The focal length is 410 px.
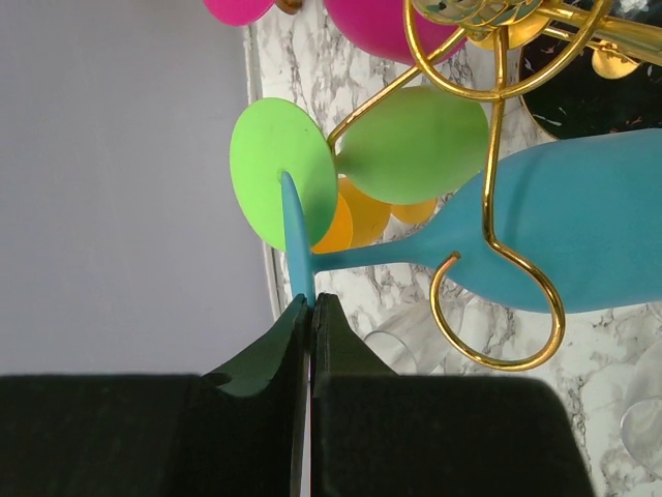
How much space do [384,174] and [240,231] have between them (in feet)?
1.66

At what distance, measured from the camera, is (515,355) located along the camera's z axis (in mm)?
473

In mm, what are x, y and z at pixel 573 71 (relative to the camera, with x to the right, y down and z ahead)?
(204, -155, 342)

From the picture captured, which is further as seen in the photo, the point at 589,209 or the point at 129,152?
the point at 129,152

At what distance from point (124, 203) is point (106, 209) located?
0.03 m

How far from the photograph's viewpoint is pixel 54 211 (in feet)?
1.62

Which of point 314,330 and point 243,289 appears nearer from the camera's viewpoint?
point 314,330

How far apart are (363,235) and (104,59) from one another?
1.338ft

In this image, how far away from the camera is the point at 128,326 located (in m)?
0.59

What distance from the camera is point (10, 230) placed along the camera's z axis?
46.4cm

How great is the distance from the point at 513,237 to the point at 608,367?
349mm

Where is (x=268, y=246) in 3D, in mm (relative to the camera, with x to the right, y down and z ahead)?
(-121, -13, 740)

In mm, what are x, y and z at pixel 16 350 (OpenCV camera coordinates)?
(-388, 117, 488)

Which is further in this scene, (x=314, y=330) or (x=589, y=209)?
(x=589, y=209)

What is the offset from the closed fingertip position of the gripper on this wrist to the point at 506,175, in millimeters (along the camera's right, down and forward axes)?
(78, -51, 18)

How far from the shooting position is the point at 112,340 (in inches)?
22.54

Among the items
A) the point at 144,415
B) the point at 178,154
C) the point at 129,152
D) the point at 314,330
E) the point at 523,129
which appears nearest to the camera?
the point at 144,415

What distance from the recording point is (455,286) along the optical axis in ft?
1.64

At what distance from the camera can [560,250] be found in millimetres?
153

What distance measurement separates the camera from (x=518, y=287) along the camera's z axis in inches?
6.34

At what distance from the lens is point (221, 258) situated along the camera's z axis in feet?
2.25

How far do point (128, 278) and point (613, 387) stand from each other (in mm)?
611

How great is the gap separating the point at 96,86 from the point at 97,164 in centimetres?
9.6

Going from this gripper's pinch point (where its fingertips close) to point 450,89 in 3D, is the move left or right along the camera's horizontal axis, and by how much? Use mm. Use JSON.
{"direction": "right", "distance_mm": 49}

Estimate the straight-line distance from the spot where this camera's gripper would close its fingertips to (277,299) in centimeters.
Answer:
63.1

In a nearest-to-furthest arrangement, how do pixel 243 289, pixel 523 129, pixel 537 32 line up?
1. pixel 537 32
2. pixel 523 129
3. pixel 243 289

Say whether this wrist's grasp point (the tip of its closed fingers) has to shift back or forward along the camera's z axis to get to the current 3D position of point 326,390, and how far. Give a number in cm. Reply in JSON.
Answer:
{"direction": "back", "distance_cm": 11.5}
